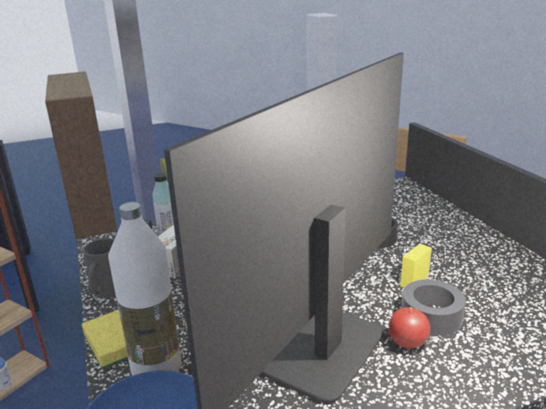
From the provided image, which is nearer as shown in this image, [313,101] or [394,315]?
[313,101]

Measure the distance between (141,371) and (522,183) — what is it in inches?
36.64

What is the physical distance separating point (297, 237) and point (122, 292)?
284mm

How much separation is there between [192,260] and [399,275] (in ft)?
2.269

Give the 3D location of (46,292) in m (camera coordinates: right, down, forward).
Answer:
(-1.169, 0.455, 2.663)

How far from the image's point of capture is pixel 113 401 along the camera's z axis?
800 mm

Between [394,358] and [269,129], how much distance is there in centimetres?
50.3

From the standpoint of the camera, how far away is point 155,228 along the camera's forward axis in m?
1.383

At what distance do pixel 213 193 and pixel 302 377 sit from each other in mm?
431

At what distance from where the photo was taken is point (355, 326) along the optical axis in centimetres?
97.5

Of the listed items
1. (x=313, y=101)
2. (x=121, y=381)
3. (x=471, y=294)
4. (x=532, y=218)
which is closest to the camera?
(x=313, y=101)

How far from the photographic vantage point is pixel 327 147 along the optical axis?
78.0cm

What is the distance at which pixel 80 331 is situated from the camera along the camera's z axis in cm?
237.0

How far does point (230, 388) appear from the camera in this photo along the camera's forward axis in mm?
693

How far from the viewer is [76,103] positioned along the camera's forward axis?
1.900 meters

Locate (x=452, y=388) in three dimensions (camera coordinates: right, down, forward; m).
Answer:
(0.291, 0.299, 0.841)

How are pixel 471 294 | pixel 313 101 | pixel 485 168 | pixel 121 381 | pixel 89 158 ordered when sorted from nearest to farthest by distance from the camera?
pixel 313 101, pixel 121 381, pixel 471 294, pixel 485 168, pixel 89 158

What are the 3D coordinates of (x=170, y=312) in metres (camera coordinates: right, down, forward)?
(-0.167, 0.177, 0.848)

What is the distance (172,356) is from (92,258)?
31.2 centimetres

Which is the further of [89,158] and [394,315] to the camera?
[89,158]

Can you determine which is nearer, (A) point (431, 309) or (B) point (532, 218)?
(A) point (431, 309)

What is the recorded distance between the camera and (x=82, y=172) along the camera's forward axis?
2.007 metres

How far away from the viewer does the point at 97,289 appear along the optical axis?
107.9 cm
